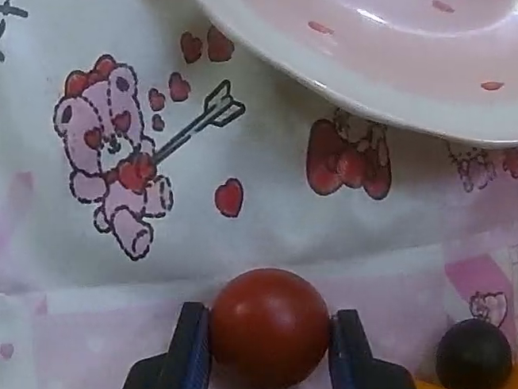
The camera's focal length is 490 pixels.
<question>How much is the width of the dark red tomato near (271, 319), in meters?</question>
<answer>0.029 metres</answer>
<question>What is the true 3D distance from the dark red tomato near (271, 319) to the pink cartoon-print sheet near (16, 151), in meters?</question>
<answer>0.079 metres</answer>
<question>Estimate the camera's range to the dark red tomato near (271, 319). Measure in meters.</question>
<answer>0.108 metres</answer>
